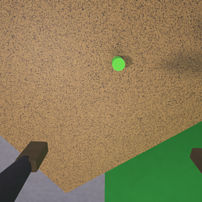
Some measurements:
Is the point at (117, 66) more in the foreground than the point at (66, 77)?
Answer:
Yes
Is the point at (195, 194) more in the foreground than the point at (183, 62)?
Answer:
No
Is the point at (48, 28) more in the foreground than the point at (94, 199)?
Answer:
Yes
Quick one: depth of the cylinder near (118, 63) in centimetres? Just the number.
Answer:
31.8
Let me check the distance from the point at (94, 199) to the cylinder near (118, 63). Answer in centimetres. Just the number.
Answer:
205.9
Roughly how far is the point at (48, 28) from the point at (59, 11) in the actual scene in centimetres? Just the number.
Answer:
4.3
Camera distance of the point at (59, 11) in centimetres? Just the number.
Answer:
32.6
